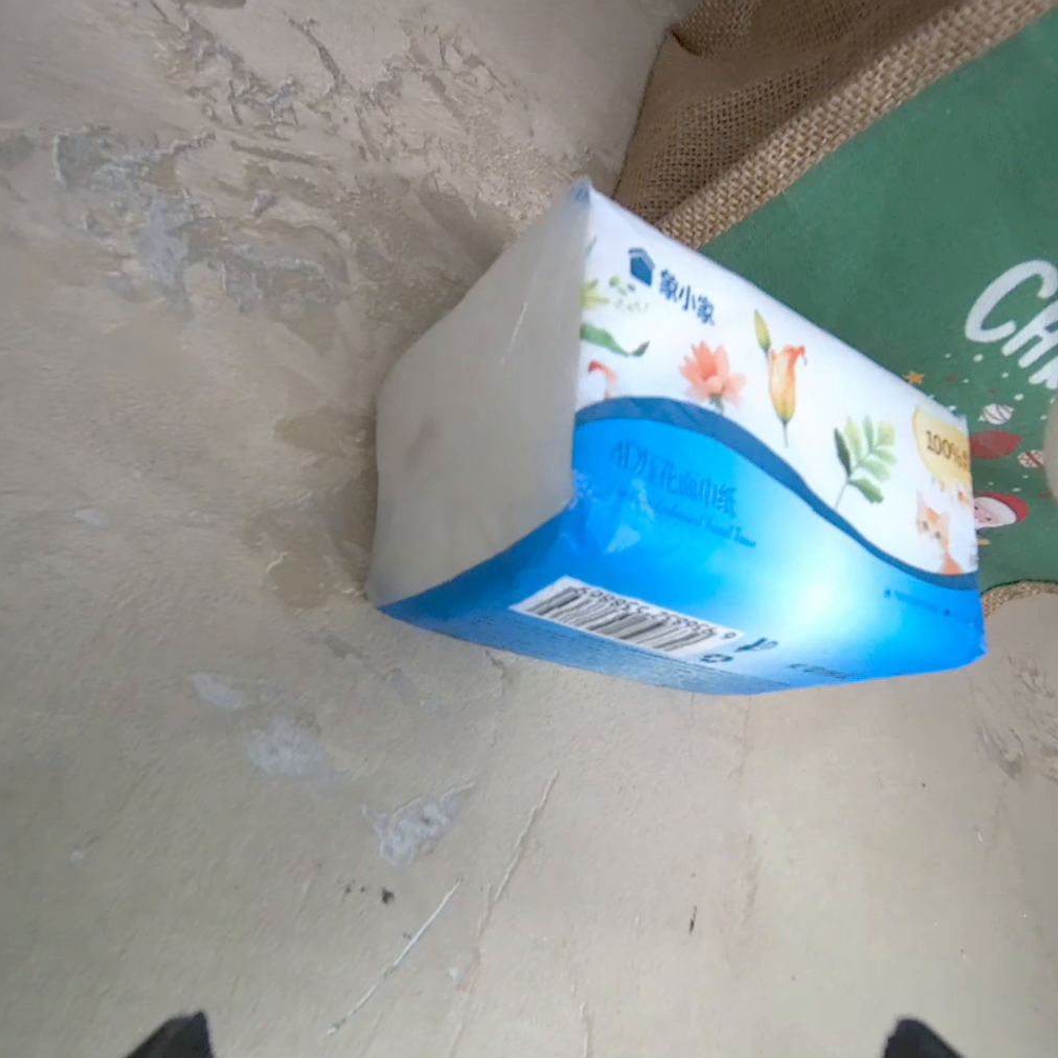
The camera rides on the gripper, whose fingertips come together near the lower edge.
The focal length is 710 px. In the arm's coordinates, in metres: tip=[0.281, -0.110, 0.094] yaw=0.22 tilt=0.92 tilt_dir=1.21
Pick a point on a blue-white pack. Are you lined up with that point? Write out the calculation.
Blue-white pack: pixel (675, 499)
Spot straight below the gripper: (348, 920)
Offset right in the image ≈ 0.021 m
Offset up in the image ≈ 0.070 m
Image right, in the arm's axes = (cos(yaw), sin(yaw)) = (cos(0.22), sin(0.22)) = (0.976, 0.218)
Image up, in the arm's axes = (-sin(yaw), cos(yaw)) = (-0.218, 0.976)
Move = offset right · image right + offset up · image up = 0.021 · (0.976, 0.218) + 0.070 · (-0.218, 0.976) = (0.005, 0.073) m
Target = tip + move = (0.281, -0.110) + (0.005, 0.073) = (0.286, -0.037) m
Distance to move = √(0.005² + 0.073²) = 0.073 m
Lined up (within 0.02 m)? 0.073 ≥ 0.02, so no
